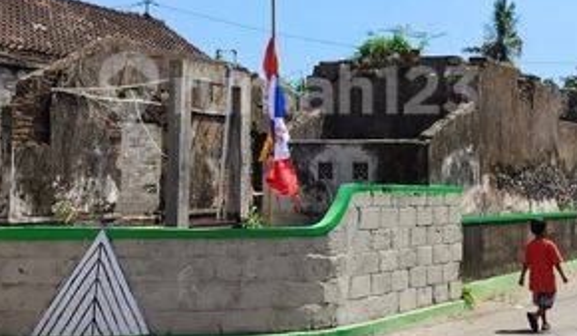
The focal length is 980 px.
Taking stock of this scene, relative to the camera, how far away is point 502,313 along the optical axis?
45.9 feet

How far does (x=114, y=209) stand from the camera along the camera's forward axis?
48.9ft

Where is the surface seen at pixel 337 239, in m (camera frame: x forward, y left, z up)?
(10.74, -0.53, -0.77)

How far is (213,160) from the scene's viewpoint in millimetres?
15171

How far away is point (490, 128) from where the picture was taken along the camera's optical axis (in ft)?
55.4

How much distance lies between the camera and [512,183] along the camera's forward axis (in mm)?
17830

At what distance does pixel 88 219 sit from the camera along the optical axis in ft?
46.6

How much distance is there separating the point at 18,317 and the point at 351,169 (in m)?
7.22

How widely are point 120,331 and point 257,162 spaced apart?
24.3ft

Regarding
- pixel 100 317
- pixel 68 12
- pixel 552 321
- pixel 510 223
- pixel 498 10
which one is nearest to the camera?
pixel 100 317

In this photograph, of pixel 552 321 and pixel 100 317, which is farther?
pixel 552 321

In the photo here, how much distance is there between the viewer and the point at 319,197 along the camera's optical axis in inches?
640

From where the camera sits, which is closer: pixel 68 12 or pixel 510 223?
pixel 510 223

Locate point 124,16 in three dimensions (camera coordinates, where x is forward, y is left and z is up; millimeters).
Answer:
(27882, 4702, 4335)

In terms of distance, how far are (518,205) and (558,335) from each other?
6.32 m

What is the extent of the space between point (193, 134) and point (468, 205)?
4.71 meters

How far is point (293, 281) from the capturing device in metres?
10.4

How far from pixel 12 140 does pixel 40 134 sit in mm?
413

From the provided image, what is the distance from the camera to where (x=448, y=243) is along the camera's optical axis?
44.6 ft

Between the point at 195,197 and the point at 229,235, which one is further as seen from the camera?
the point at 195,197

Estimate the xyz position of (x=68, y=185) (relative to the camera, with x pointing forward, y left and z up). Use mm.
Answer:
(14395, 3207, -252)

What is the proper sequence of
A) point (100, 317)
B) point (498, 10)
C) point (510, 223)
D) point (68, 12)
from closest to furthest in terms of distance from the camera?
point (100, 317)
point (510, 223)
point (68, 12)
point (498, 10)

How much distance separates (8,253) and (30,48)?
11.8m
